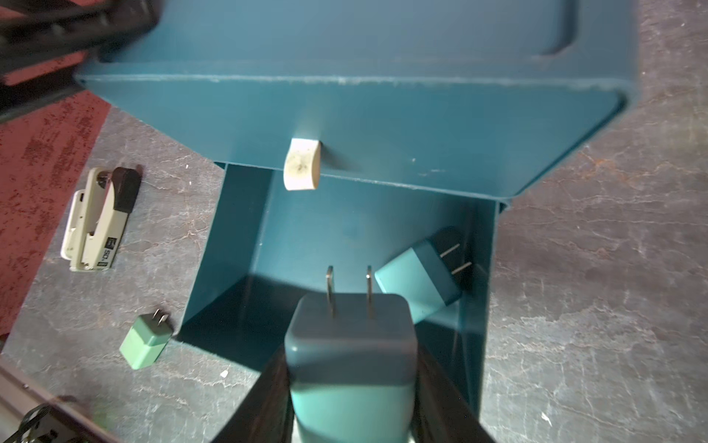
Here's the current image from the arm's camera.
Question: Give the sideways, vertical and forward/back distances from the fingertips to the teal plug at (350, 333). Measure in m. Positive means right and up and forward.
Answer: 0.000, 0.027, -0.012

